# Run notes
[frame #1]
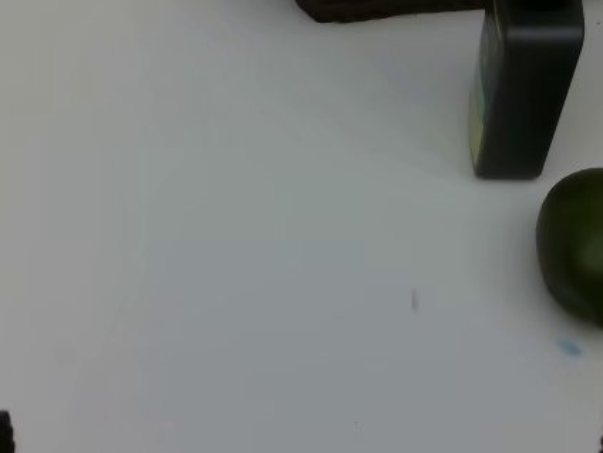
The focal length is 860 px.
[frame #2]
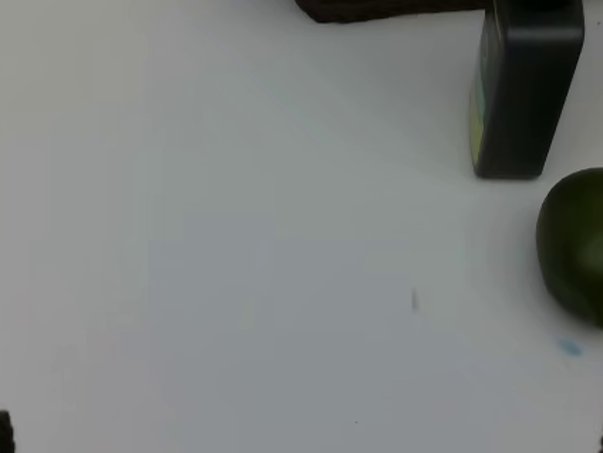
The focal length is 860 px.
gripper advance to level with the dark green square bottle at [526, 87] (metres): 0.278
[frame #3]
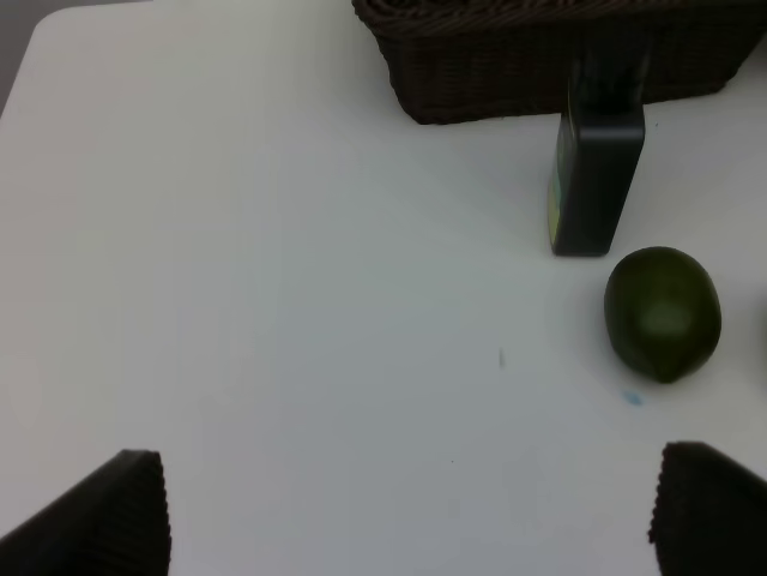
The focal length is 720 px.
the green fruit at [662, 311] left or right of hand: right
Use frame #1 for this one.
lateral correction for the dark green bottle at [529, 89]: right
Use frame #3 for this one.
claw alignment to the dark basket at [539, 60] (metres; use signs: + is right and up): 0.094, 0.029
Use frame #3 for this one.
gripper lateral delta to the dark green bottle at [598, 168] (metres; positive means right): 0.107
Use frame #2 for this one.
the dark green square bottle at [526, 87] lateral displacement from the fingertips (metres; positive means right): 0.108
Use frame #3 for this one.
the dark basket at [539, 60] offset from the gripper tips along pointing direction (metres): 0.385
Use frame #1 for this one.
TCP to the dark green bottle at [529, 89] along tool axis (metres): 0.278
